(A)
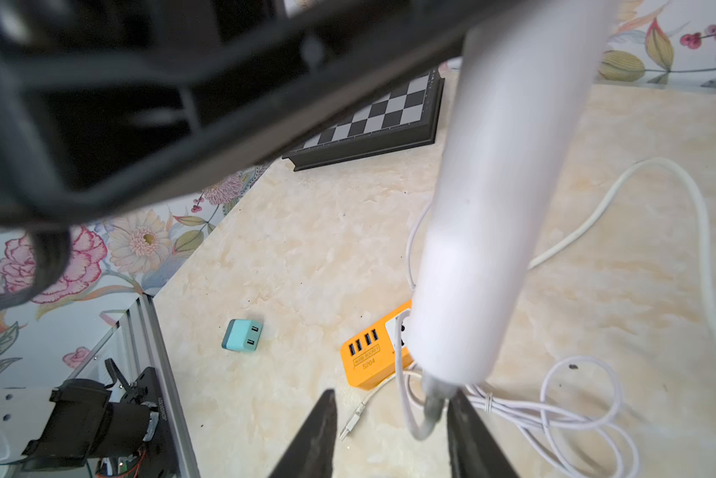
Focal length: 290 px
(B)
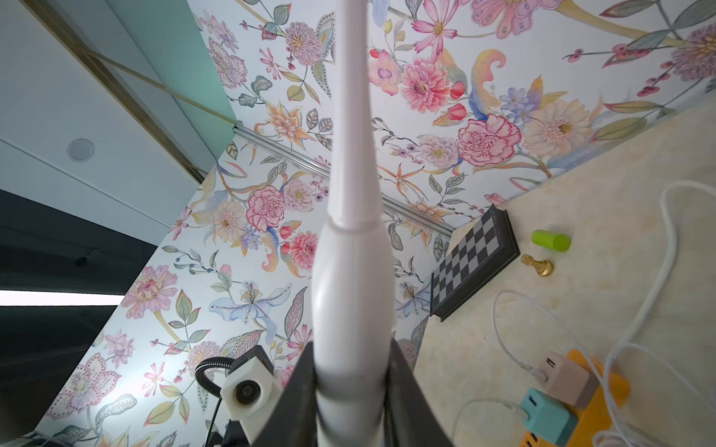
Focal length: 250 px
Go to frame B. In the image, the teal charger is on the right.
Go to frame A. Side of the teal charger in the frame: left.
